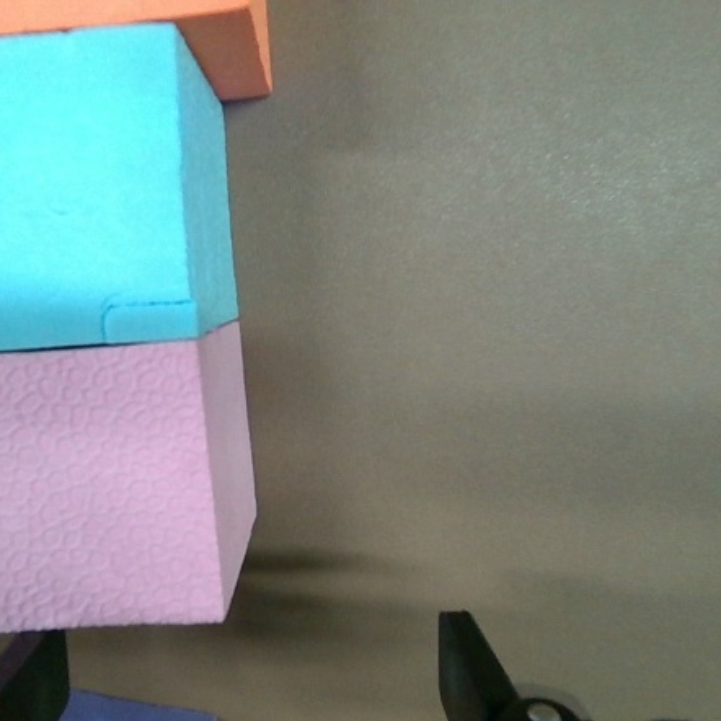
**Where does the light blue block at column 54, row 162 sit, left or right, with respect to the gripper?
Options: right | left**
left

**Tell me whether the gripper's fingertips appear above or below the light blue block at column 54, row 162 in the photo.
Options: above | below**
below

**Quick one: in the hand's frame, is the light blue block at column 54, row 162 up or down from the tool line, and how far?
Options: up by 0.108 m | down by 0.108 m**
up by 0.108 m

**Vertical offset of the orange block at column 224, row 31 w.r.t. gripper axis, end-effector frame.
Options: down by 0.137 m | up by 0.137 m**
up by 0.137 m

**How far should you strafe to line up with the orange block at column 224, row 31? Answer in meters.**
left by 0.004 m

